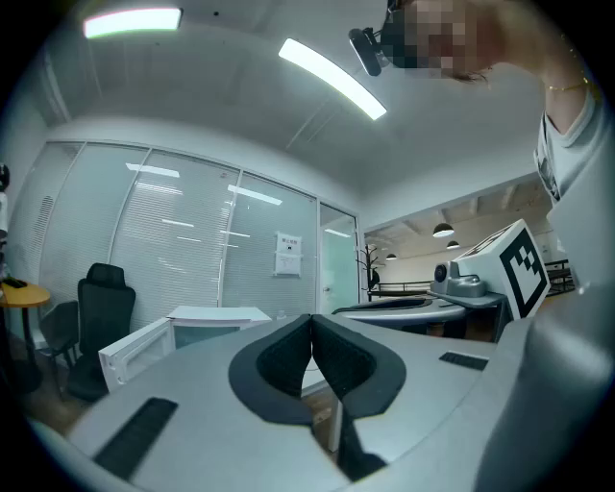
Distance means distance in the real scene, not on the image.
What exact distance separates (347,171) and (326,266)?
6.292ft

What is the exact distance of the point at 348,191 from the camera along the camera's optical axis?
8.083 feet

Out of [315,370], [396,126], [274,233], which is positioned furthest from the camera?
[396,126]

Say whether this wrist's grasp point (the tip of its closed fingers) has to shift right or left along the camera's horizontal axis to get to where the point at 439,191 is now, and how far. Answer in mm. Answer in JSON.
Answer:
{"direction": "right", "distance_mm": 1765}

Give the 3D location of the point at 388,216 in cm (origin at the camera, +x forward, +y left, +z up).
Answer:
(212.4, -128.0, 43.9)

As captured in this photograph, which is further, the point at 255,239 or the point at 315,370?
the point at 255,239

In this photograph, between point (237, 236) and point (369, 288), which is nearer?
point (237, 236)

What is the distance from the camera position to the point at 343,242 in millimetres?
2218

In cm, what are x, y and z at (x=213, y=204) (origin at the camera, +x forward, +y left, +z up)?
(124.2, 92.3, 39.0)

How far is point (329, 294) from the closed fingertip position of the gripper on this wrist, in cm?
186.0

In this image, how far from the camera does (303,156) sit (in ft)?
6.64

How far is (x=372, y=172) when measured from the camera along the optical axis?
2.48 metres

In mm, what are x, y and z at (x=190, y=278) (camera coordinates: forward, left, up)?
(1020, 1003, -291)

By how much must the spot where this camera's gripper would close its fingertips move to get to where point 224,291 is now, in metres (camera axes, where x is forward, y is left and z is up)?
(1.054, 0.765, -0.376)

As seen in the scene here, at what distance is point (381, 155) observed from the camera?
92.68 inches

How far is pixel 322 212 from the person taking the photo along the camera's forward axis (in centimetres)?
206.1

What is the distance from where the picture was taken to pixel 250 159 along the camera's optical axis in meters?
1.54

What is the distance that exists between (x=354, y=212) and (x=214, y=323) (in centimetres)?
244.3

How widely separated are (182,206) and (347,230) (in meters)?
2.21

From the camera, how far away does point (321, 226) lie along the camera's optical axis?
200.4 centimetres

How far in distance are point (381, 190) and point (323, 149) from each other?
49.88 inches

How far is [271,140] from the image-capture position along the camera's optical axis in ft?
5.77

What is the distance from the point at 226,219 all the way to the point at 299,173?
1.19m

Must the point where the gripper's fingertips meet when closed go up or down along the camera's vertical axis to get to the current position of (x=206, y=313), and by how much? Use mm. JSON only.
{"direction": "down", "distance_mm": 263}

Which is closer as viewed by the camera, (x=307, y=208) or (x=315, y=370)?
(x=315, y=370)

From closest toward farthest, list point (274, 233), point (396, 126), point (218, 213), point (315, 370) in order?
point (315, 370) → point (218, 213) → point (274, 233) → point (396, 126)

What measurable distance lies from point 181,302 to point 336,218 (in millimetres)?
2183
